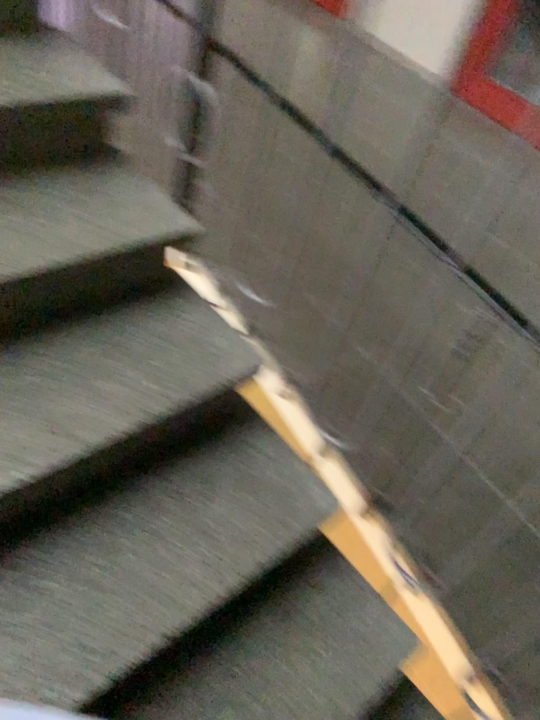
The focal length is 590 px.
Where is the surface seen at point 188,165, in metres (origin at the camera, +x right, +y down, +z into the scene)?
(-0.44, -1.01, 3.22)

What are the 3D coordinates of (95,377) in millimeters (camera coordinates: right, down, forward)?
(-335, 47, 1146)

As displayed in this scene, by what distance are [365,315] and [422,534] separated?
991 millimetres

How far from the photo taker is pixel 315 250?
2.91 m

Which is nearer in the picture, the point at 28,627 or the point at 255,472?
the point at 28,627

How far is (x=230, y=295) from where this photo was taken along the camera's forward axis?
2.53m

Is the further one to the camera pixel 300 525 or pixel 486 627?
pixel 486 627

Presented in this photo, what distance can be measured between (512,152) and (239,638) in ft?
14.3

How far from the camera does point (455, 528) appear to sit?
2.01 meters

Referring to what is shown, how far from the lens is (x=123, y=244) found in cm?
123

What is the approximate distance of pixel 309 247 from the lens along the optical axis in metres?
2.92

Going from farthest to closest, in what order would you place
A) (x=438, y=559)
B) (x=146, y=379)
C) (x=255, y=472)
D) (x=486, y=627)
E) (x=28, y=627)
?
(x=438, y=559) > (x=486, y=627) > (x=255, y=472) > (x=146, y=379) > (x=28, y=627)

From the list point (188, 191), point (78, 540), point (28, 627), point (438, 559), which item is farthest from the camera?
point (188, 191)

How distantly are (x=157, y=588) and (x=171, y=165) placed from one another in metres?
2.54

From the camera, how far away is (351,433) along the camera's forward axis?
7.26 ft

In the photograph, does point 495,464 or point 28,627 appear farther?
point 495,464

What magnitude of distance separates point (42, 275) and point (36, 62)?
53cm

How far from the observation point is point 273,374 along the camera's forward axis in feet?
7.60

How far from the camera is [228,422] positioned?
1285 millimetres

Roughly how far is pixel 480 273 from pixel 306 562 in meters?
2.32

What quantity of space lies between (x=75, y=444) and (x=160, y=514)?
220mm

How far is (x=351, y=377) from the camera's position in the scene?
2.36 m

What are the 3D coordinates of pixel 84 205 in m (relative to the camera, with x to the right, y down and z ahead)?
(-0.39, -0.31, 1.26)
